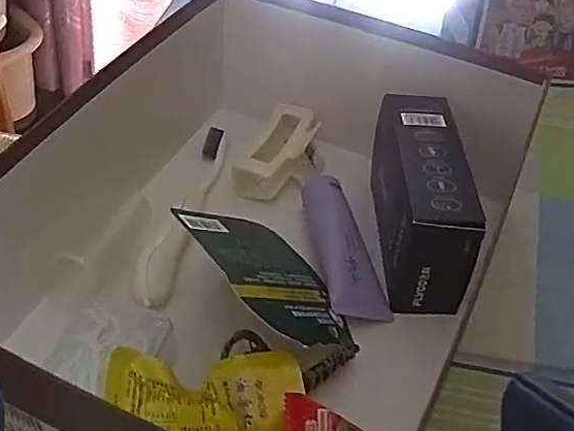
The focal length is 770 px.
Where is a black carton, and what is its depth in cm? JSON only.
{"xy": [425, 206], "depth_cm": 44.0}
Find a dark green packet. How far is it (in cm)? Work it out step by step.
Location: (260, 273)
Edges: (220, 215), (339, 362)
Span in the image = sqrt((339 - 220)^2 + (362 - 215)^2) = 189 px
Actual span ≈ 11.7 cm
Depth = focal length * actual span / span in the image = 770 * 11.7 / 189 = 47.7 cm
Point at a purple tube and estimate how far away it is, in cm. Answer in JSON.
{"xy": [347, 258], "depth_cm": 48.7}
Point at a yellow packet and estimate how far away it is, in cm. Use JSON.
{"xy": [203, 407], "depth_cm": 38.7}
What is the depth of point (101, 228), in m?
0.520
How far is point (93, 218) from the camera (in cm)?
50.9
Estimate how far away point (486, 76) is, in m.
0.508
